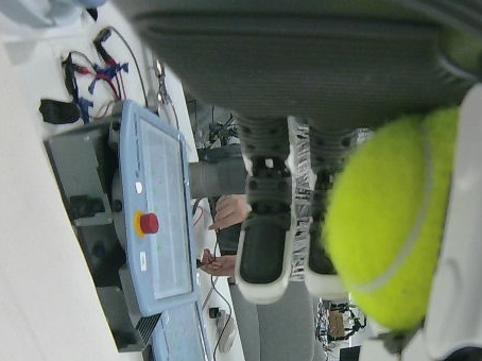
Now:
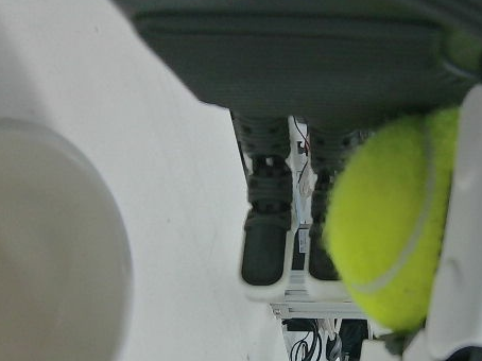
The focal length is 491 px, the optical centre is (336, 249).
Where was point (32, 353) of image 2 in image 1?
out of view
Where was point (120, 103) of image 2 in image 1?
[18, 352]
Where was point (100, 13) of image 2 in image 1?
[1, 292]
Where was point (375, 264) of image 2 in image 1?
moved
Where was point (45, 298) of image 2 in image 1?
out of view
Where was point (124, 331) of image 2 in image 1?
out of view
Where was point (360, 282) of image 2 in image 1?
moved
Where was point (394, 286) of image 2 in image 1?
moved
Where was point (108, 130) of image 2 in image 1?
out of view
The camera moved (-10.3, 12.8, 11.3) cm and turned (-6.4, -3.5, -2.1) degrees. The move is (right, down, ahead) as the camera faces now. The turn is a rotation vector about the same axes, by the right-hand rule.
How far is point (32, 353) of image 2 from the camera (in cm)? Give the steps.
Same point in image 1: out of view, so can't triangulate
Depth by eye ≈ 18.1 cm
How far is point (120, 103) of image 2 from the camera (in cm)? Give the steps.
Same point in image 1: (18, 352)
Lens distortion: small
Without the rotation = (18, 352) rotated by (6.4, 3.5, 2.1) degrees = (61, 283)
Parallax in y = 283 − 103 = 180 px
Pixels from centre = 283 − 249 = 34 px
Depth = (focal length × move down − pixels from centre × move ahead) ÷ parallax = (491 × 12.8 − 34 × 11.3) ÷ 180 = (6284.8 − 384.2) ÷ 180 = 5900.6 ÷ 180 = 32.8 cm
